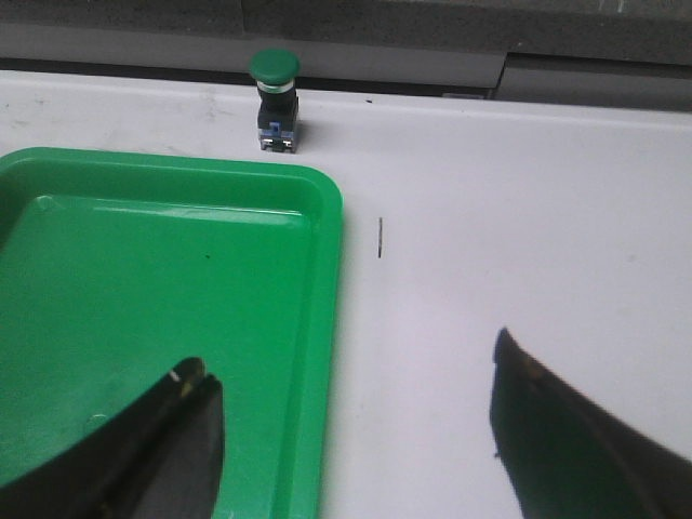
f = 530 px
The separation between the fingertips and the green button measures 0.33 metres.
